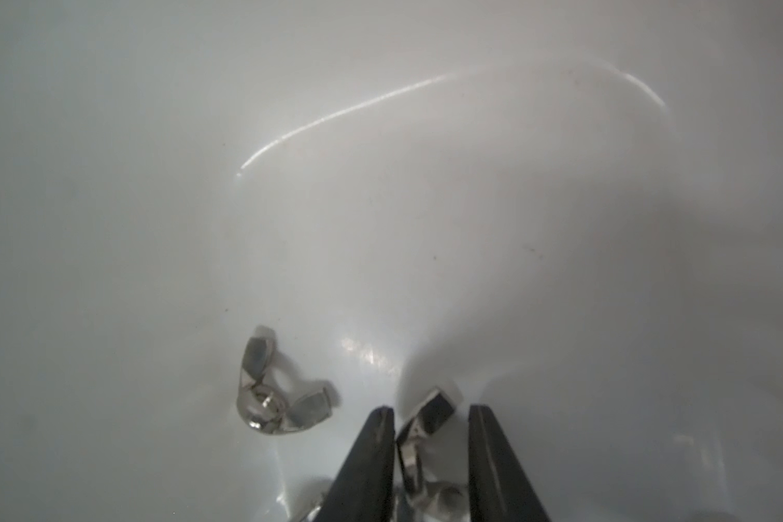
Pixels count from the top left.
Prompt: To start with the rightmost of the two items in the image, which should the arm pick up, the loose nut near 274,396 or the wing nut near 426,428?
Response: the wing nut

Prompt: Sweeping the gripper from the image's left edge toward its right edge, which object does it meet first, the wing nut near 426,428 or the loose nut near 274,396?
Response: the loose nut

